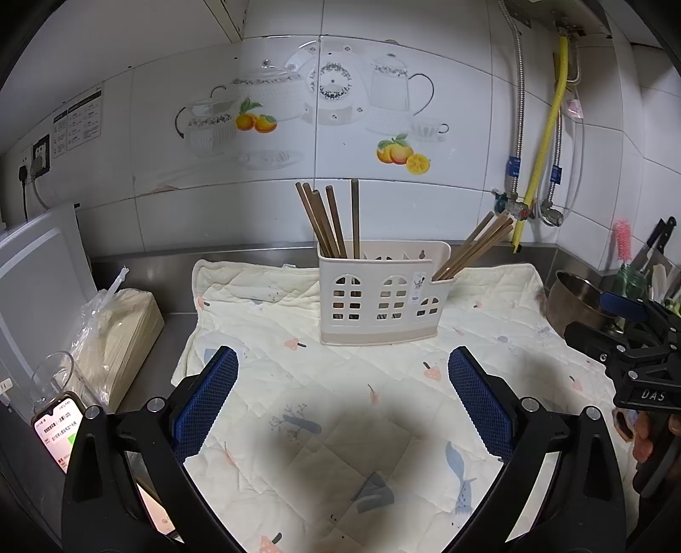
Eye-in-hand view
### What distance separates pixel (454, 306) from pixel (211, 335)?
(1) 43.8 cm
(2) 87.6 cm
1

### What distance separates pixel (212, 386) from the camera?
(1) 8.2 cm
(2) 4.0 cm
1

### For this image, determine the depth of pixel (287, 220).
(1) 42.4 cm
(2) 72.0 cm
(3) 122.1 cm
1

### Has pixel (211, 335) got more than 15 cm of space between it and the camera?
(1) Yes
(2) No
1

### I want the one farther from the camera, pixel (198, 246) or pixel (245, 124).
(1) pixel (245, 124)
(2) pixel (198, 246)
2

